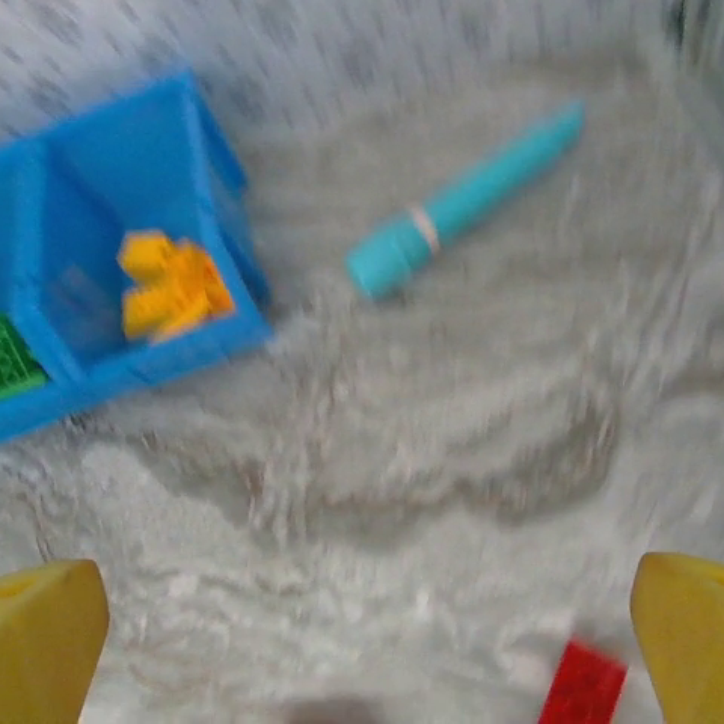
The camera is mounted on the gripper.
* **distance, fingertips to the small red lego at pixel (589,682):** 283 millimeters.
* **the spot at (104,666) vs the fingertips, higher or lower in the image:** Lower.
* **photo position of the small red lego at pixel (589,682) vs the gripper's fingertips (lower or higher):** Lower.
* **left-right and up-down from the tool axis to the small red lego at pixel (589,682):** Right 120 millimeters; down 216 millimeters.
